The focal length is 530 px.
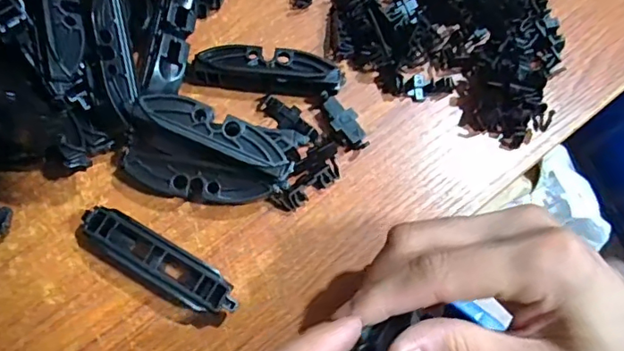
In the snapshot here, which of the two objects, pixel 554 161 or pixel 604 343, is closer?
pixel 604 343

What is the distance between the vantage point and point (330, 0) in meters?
0.297

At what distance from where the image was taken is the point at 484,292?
180 mm

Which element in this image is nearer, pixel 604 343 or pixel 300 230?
pixel 604 343

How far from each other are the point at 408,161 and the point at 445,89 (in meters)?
0.045

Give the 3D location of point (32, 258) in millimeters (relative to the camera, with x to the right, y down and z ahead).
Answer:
(-135, 40, 246)

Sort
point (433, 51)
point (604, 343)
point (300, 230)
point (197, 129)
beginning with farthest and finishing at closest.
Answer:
point (433, 51), point (300, 230), point (197, 129), point (604, 343)

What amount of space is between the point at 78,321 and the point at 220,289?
0.232 feet

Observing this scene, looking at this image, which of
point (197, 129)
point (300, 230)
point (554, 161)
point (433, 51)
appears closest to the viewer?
point (197, 129)

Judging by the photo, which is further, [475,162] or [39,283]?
[475,162]

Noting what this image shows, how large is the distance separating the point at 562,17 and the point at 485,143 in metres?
0.092

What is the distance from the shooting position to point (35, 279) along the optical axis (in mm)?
243

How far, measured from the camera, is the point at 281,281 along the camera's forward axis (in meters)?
0.253

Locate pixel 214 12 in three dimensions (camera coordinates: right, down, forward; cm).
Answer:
(-5.5, -9.2, 29.0)

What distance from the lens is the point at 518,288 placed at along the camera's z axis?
0.580ft

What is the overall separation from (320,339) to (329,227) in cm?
9.1

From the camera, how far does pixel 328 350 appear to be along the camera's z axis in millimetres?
175

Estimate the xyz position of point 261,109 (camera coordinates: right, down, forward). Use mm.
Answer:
(-27, -35, 276)

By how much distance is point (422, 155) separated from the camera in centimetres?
27.8

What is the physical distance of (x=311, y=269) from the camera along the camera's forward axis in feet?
0.839

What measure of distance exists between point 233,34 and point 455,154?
0.444ft

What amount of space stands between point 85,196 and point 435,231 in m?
0.169

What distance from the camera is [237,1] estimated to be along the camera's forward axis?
0.294m
